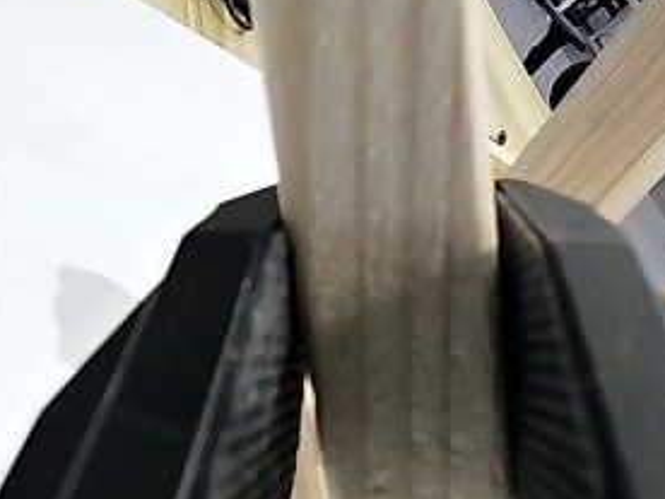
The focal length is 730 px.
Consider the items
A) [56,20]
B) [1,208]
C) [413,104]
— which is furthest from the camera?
[56,20]

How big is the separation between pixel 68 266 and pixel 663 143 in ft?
0.74

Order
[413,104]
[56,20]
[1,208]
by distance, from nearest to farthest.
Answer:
[413,104]
[1,208]
[56,20]

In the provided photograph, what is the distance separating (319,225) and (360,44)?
0.75 inches

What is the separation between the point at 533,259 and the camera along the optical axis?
0.07 m

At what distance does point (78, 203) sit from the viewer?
0.33 metres

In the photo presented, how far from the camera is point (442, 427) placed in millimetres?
83

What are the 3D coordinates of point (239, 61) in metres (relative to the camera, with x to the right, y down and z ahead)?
(-0.063, -0.129, 0.497)

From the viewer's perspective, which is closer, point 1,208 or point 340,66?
point 340,66

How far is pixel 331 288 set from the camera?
78 millimetres

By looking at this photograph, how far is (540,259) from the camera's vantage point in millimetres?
70

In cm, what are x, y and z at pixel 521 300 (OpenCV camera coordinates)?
(1.9, 0.5, 7.3)

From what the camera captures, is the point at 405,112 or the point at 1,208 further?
the point at 1,208

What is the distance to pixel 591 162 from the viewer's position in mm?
202

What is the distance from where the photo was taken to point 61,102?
353 mm

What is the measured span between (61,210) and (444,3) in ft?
0.91

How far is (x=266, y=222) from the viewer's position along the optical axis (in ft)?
0.26

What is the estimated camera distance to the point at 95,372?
6.6cm

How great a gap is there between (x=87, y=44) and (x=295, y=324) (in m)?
0.35

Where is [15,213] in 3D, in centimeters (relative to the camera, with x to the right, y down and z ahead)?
(-12.3, -1.5, 30.1)

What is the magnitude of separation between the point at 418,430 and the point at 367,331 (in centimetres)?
1.3

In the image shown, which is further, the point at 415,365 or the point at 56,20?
the point at 56,20

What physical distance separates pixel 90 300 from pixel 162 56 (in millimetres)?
187
